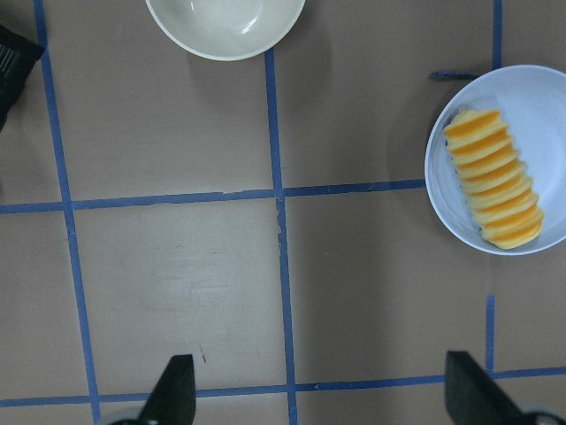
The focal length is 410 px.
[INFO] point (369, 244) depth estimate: 47.3 centimetres
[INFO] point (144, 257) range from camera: 47.4 centimetres
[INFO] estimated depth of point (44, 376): 49.6 centimetres
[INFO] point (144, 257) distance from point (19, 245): 14.5 centimetres
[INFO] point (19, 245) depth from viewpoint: 47.1 centimetres
